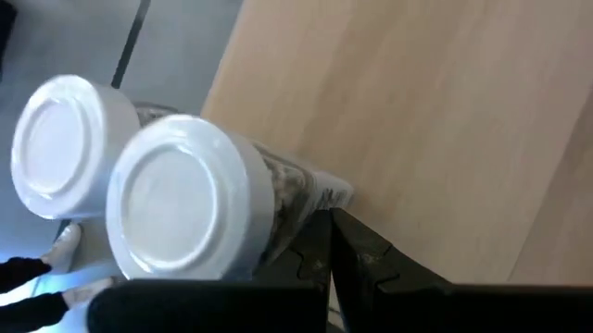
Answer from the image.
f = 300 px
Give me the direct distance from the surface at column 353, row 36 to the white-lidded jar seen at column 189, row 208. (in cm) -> The distance is about 14 cm.
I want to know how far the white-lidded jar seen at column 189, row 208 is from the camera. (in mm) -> I'd estimate 71 mm.
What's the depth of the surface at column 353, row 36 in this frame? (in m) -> The camera is 0.17 m from the surface at column 353, row 36.
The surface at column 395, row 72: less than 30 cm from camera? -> Yes.
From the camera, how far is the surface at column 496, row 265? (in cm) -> It's roughly 13 cm from the lens.
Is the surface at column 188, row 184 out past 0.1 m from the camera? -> No.
